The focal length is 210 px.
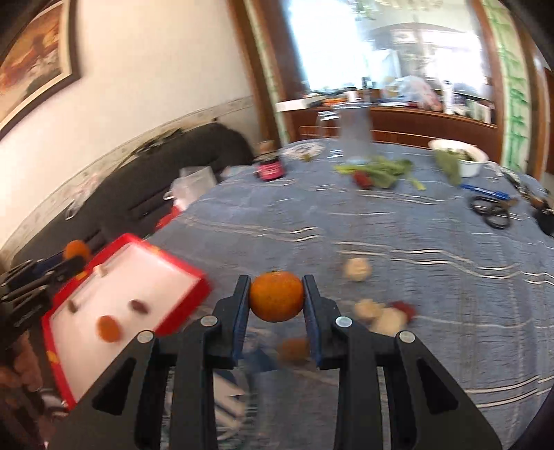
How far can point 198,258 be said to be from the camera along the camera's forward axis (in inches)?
12.12

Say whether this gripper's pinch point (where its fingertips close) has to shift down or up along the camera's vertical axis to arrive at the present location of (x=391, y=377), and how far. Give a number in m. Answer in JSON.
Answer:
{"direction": "down", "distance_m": 0.019}

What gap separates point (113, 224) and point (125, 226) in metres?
0.071

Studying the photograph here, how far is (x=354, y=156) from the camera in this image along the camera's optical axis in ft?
1.376

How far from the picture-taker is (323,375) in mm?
141

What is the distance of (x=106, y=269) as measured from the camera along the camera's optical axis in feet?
1.005

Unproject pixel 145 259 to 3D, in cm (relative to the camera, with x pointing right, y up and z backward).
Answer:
(-22.4, -5.3, -31.9)

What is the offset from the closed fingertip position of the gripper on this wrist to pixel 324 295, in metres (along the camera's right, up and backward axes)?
(0.050, -0.032, -0.079)

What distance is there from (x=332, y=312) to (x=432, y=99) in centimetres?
98.1

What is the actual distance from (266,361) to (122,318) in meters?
0.209

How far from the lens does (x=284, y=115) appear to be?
1218 mm

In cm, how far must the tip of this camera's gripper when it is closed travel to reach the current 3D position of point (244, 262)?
15.5

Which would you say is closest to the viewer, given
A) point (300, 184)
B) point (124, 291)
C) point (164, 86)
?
point (124, 291)

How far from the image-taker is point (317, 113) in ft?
3.325

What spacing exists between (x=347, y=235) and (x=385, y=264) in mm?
69

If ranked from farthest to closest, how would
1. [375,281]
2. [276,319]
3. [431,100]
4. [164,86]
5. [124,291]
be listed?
1. [164,86]
2. [431,100]
3. [124,291]
4. [375,281]
5. [276,319]

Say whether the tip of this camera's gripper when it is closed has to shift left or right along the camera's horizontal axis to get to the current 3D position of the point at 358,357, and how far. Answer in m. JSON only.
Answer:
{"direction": "right", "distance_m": 0.027}

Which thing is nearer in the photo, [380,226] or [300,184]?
[380,226]

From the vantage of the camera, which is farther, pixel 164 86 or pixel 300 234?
pixel 164 86

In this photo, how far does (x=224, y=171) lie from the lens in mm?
1110

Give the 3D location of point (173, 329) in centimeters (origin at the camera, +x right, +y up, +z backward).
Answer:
(-11.1, -11.1, -19.8)

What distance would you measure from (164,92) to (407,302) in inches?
62.21

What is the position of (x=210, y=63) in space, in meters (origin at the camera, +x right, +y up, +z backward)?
(-0.480, 1.236, -1.182)

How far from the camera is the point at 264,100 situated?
133.4 cm

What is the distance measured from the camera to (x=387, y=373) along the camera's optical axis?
60 mm

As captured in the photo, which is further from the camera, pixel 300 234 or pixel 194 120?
pixel 194 120

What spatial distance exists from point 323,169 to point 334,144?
18.5cm
